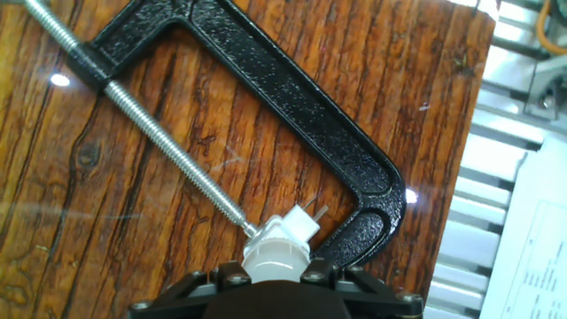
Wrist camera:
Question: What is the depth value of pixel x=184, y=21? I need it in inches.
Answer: 13.0 in

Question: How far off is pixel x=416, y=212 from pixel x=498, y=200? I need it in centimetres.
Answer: 7.3 cm

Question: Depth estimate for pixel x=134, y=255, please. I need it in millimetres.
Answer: 351 mm

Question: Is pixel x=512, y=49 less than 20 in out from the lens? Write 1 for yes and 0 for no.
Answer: 1

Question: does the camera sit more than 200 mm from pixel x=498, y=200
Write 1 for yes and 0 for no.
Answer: 1

